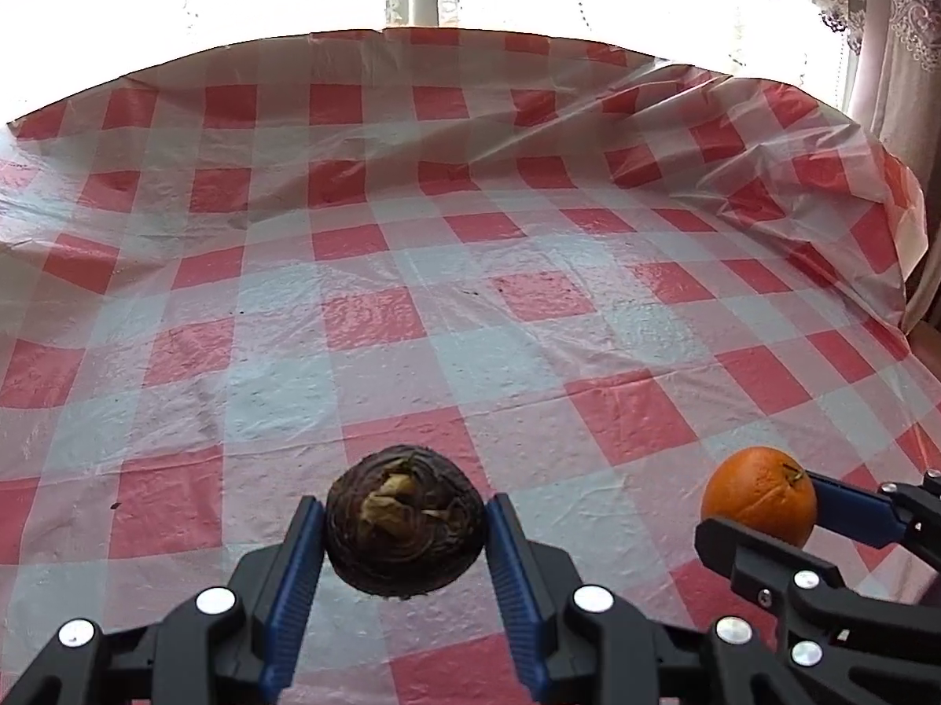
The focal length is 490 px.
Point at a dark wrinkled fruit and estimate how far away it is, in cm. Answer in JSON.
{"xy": [406, 523], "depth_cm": 10.8}
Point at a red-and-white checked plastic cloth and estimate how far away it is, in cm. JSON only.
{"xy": [123, 324], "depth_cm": 30.0}
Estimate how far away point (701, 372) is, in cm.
24.7
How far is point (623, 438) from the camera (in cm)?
21.6
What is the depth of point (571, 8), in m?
0.487
